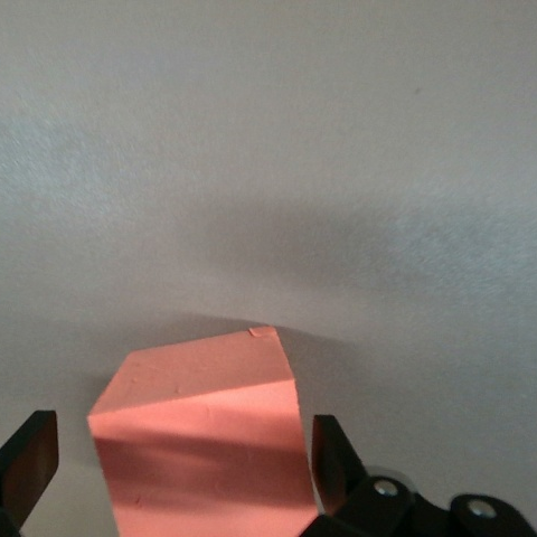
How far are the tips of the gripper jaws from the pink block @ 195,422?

4.3 centimeters

